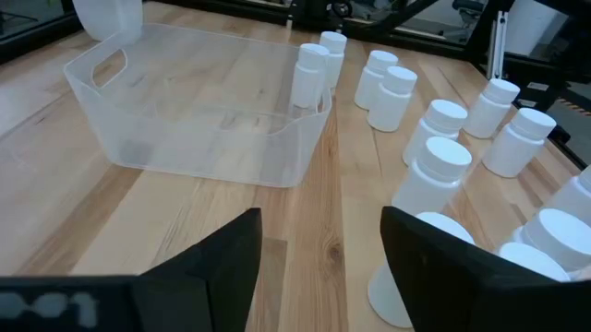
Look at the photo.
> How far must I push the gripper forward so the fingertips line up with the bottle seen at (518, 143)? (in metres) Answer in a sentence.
The forward distance from the fingertips along the approach axis to the bottle seen at (518, 143) is 0.207 metres.
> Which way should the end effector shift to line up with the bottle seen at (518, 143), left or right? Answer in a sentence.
To center on the bottle seen at (518, 143), the arm must translate right.
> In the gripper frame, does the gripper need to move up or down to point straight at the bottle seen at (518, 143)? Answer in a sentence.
For pointing at the bottle seen at (518, 143), the required vertical shift in the gripper's frame is down.
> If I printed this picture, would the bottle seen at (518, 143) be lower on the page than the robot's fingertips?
No.
